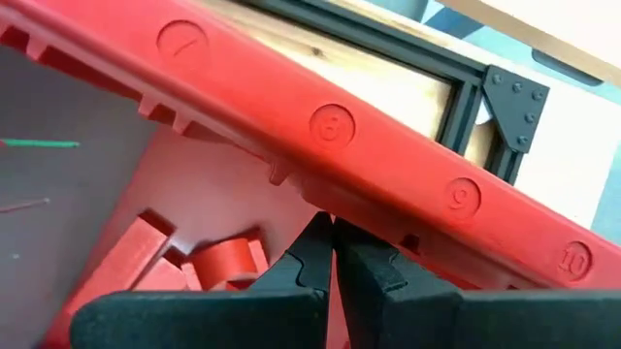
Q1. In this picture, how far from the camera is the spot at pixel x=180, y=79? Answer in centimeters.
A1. Approximately 6.4 cm.

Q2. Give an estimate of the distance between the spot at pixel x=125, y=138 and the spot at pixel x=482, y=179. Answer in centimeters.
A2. Approximately 25.1 cm.

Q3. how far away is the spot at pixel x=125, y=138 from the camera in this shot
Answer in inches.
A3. Approximately 9.6 in.

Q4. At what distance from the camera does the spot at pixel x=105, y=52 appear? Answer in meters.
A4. Approximately 0.062 m.

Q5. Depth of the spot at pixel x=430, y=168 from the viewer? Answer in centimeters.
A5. Approximately 7.1 cm.

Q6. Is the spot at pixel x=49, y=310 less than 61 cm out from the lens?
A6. Yes.

